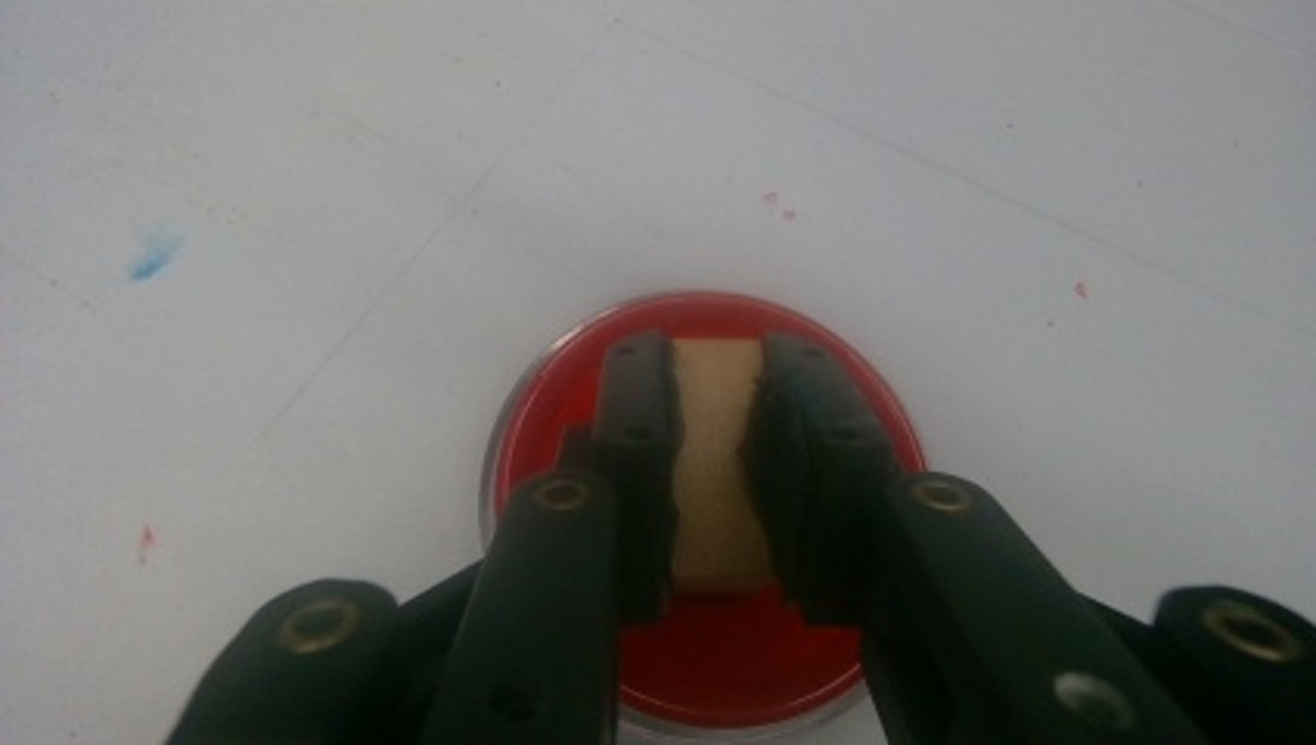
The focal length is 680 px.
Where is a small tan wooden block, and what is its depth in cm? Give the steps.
Pixel: (718, 563)
Endpoints: (723, 339), (723, 591)
Size in the image = 591 - 339 = 252 px
Real size ≈ 3.5 cm
Distance from the camera = focal length × real size / size in the image = 680 × 3.5 / 252 = 9.4 cm
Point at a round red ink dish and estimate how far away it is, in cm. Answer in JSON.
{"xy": [734, 675], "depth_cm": 10.4}
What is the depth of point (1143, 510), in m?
0.137
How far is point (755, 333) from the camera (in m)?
0.130
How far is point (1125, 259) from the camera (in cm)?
16.2
